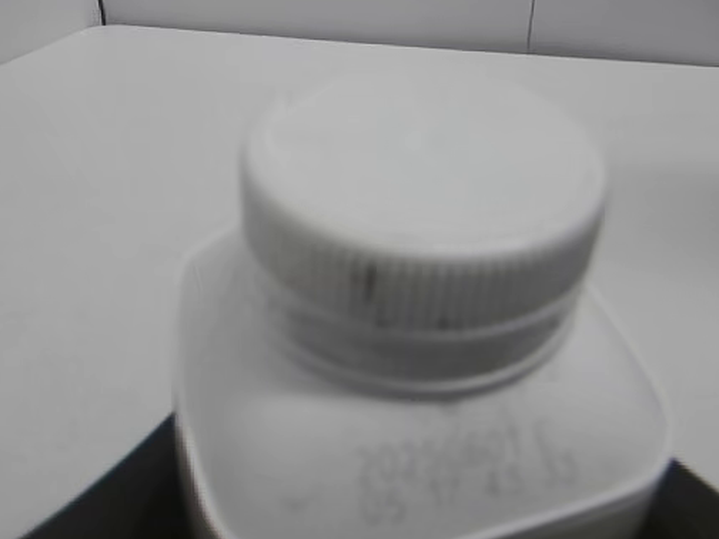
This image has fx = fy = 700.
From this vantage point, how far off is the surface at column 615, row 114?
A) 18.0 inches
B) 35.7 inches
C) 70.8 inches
A) 18.0 inches
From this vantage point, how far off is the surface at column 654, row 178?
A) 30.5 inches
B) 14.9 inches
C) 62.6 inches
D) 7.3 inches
B) 14.9 inches
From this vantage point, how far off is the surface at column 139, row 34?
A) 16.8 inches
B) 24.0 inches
B) 24.0 inches
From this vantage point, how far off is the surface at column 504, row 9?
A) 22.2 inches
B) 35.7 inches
A) 22.2 inches
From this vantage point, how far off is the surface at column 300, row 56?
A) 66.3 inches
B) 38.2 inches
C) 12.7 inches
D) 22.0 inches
D) 22.0 inches
